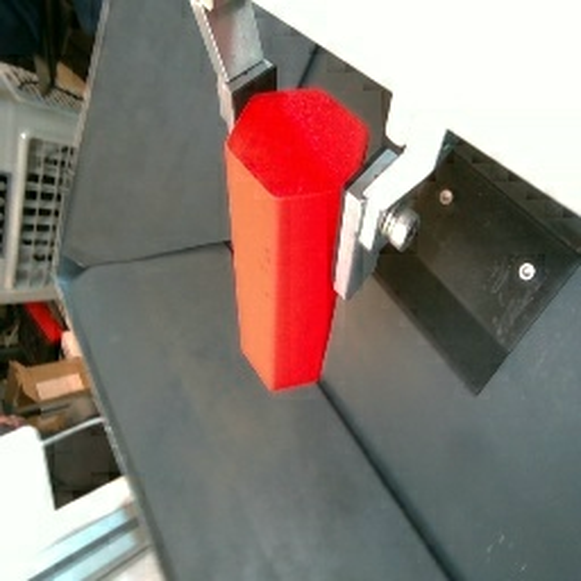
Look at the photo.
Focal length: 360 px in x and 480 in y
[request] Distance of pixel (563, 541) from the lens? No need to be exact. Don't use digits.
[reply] Two hundred sixty-eight millimetres
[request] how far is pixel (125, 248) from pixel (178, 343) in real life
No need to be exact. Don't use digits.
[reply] One hundred thirty-seven millimetres
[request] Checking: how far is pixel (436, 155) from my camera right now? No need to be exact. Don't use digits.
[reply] Eighty-five millimetres
